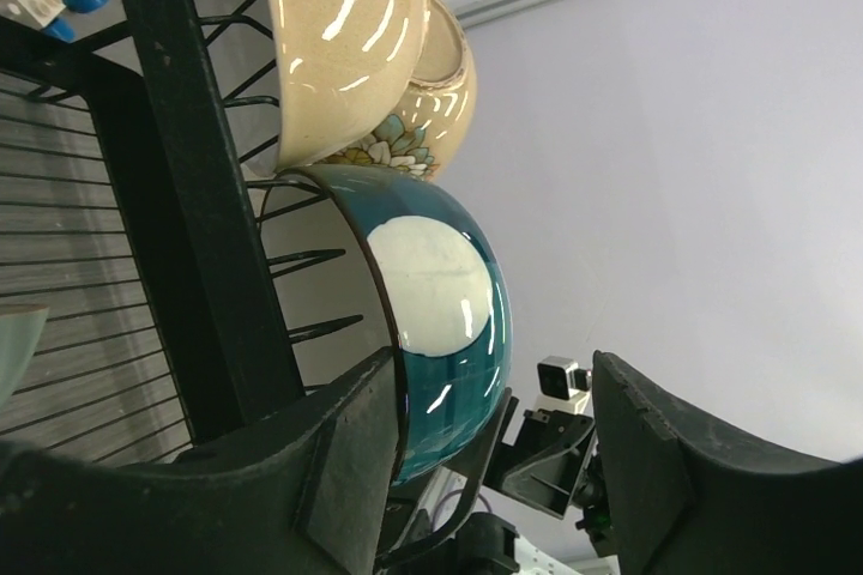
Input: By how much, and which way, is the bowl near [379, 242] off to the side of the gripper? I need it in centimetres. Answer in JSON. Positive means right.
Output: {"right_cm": -2.9}
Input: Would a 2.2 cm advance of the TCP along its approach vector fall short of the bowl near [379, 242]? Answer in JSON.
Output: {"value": false}
